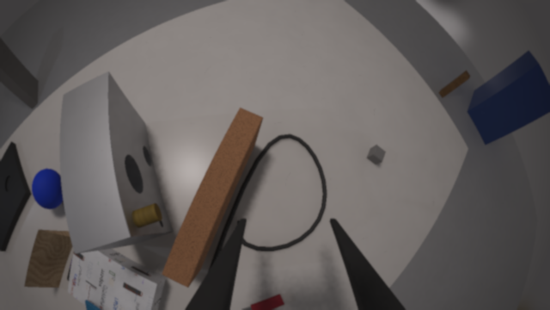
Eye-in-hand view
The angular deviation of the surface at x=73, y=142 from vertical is 90°.
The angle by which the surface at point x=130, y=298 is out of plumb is 90°.
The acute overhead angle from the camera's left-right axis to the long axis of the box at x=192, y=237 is 69°.
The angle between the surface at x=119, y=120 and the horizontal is 90°.
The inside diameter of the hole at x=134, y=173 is 3.8 centimetres.
